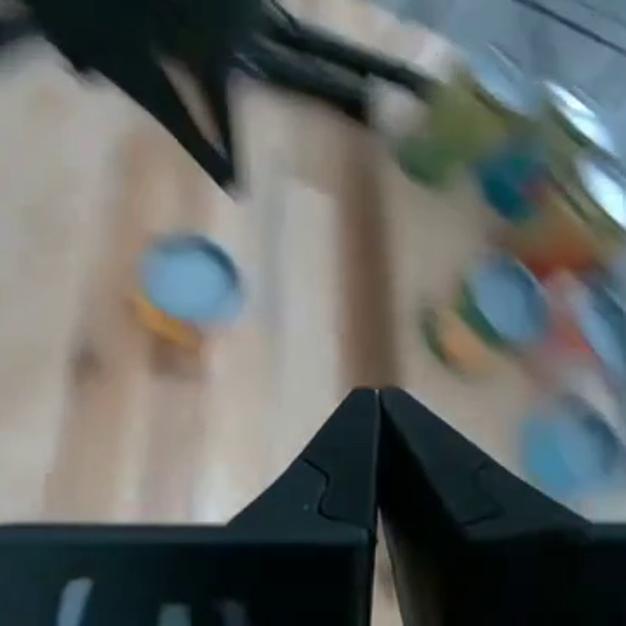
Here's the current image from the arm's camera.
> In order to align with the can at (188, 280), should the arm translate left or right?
left
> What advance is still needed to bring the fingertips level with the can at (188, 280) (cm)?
27.3
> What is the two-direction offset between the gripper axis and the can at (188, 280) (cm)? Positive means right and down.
[-10.2, 5.6]
